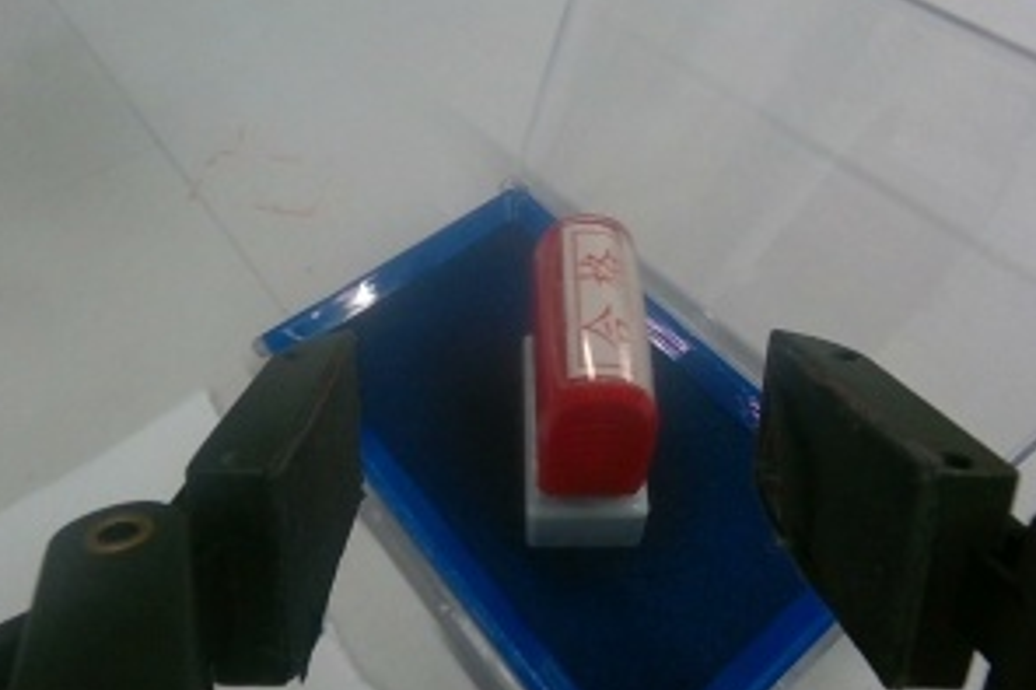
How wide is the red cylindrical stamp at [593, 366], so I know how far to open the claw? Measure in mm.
18 millimetres

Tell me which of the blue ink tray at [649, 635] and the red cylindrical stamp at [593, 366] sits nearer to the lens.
the red cylindrical stamp

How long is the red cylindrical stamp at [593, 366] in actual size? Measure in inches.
2.0 inches

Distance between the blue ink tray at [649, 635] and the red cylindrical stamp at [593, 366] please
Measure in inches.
2.4 inches

